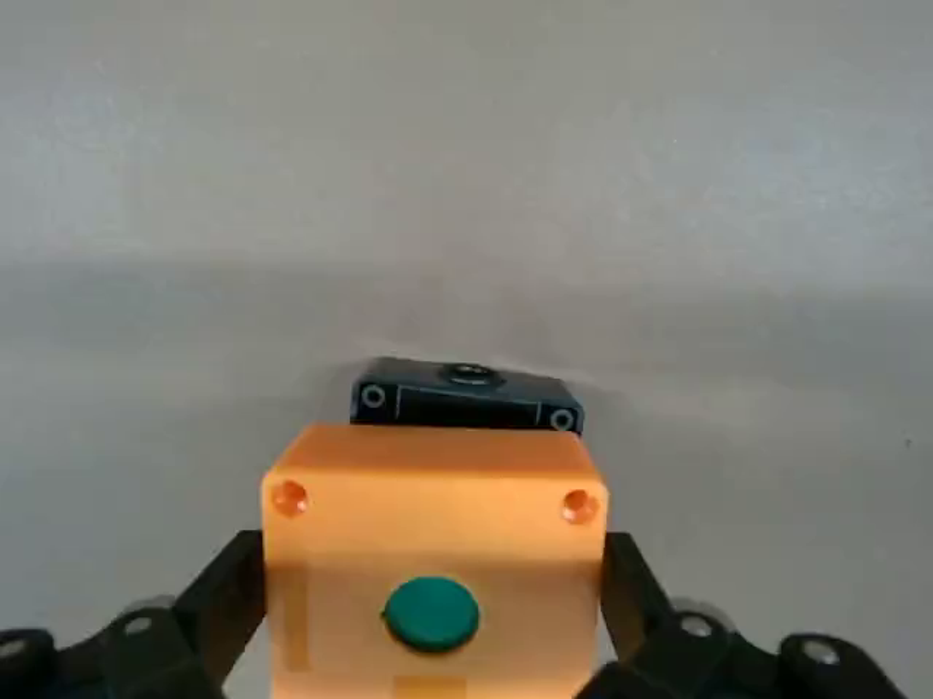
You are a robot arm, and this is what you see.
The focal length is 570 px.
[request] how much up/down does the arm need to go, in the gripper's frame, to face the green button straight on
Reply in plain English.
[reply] Target offset 0.2 in down.
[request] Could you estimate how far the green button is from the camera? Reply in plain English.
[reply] Estimated at 5.1 in.
